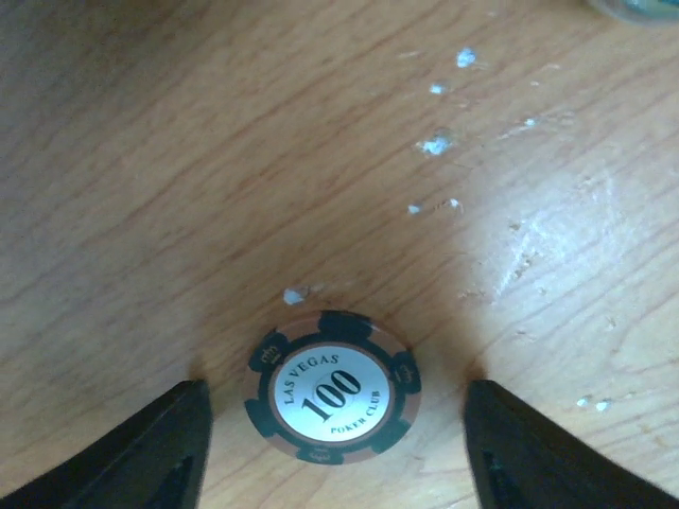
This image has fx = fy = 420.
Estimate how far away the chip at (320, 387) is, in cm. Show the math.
Actual span ≈ 3.9 cm
Edges: (244, 387), (420, 387)
Span in pixels = 420 - 244 = 176 px
Depth = focal length × actual span / span in pixels = 420 × 3.9 / 176 = 9.3 cm
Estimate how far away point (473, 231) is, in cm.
8.3
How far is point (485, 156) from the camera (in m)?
0.078
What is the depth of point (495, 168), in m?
0.078
